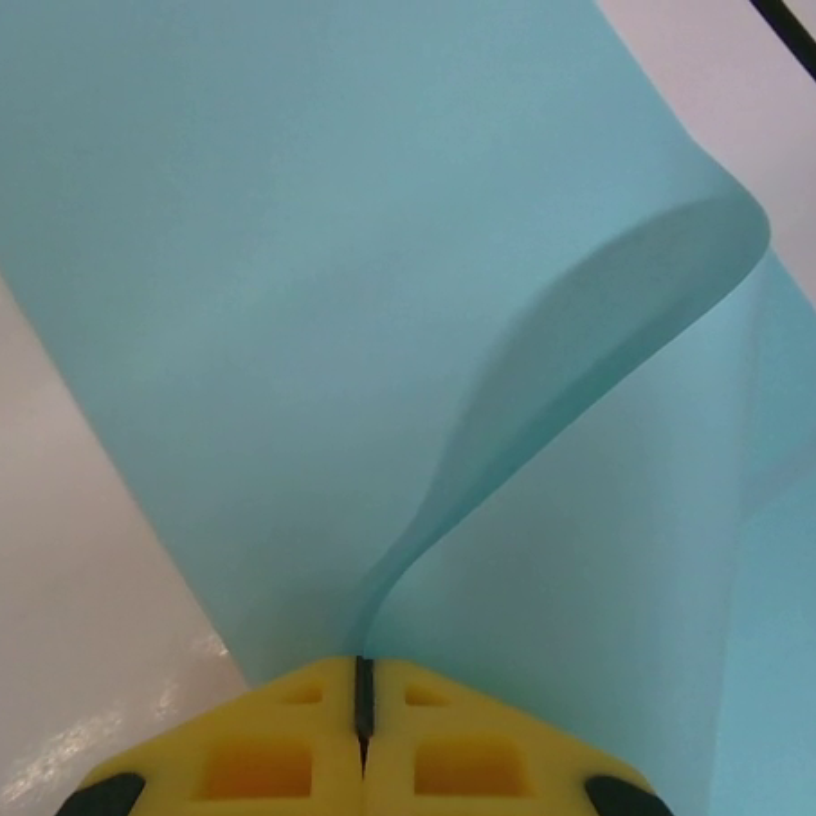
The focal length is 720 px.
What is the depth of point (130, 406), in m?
0.102
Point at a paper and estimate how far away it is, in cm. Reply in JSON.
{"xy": [453, 370], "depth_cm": 10.1}
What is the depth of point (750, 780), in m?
0.095
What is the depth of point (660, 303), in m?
0.101
